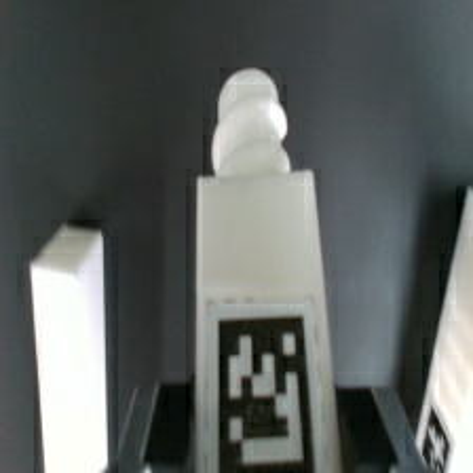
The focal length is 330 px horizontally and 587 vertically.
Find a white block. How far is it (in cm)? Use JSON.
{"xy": [68, 273], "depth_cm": 15.0}
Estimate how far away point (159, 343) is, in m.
0.190
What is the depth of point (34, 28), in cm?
15.8
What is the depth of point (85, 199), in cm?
17.4
